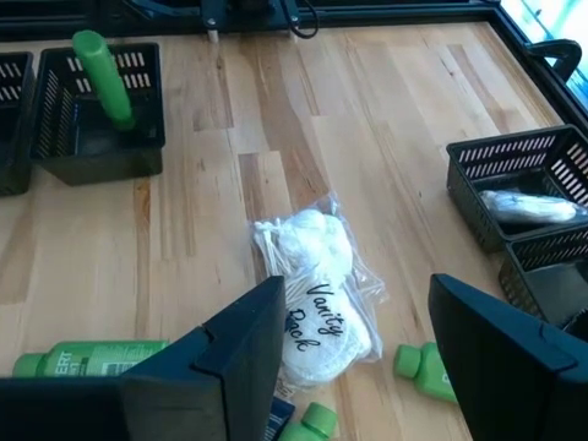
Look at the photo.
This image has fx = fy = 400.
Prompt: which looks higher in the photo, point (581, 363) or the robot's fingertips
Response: The robot's fingertips.

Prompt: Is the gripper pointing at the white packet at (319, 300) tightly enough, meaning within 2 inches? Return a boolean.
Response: False

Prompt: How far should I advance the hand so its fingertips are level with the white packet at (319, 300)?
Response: 16 centimeters.

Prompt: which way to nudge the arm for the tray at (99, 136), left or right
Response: Left.

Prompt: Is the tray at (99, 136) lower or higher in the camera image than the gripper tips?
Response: Higher.

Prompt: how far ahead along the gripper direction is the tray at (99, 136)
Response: 32 centimeters.

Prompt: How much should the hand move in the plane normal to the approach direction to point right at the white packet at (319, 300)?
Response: 2 centimeters to the left; 11 centimeters down.

